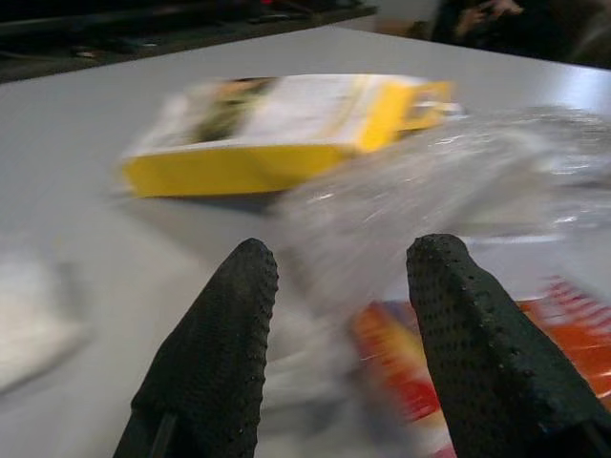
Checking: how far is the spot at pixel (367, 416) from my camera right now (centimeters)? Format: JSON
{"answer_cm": 14}
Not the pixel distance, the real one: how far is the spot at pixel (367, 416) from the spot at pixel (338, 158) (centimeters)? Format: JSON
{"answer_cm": 12}
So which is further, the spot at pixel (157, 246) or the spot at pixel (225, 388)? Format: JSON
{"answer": "spot at pixel (157, 246)"}
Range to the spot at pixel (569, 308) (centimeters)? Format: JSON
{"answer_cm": 15}
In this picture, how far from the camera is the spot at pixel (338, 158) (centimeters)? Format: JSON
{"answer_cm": 20}
